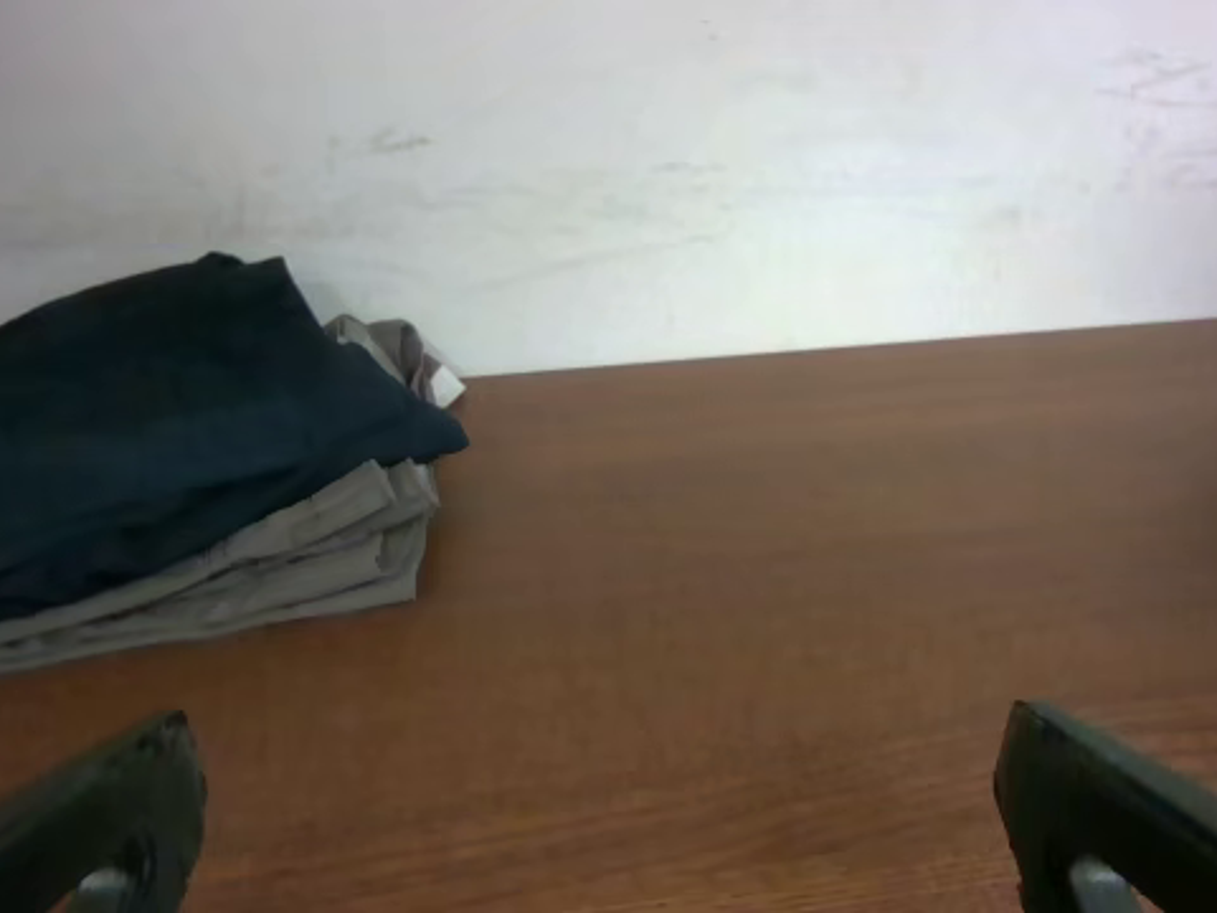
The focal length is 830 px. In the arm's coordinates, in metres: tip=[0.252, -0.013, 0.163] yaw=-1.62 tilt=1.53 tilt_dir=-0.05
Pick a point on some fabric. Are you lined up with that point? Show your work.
Fabric: pixel (155, 409)
Spot straight below the gripper: below the picture
Gap right in the picture ~ -0.247 m
Gap up in the picture ~ 0.337 m
Picture right, in the arm's axes = (cos(yaw), sin(yaw)) = (cos(-1.62), sin(-1.62)) = (-0.049, -0.999)
Picture up, in the arm's axes = (-sin(yaw), cos(yaw)) = (0.999, -0.049)
Move = gap right * picture right + gap up * picture up = -0.247 * (-0.049, -0.999) + 0.337 * (0.999, -0.049) = (0.349, 0.230) m
New position = tip + move = (0.252, -0.013) + (0.349, 0.230) = (0.601, 0.217) m
Distance to move = sqrt(0.349**2 + 0.230**2) = 0.418 m
Lined up (within 0.02 m)? 0.418 >= 0.02, so no
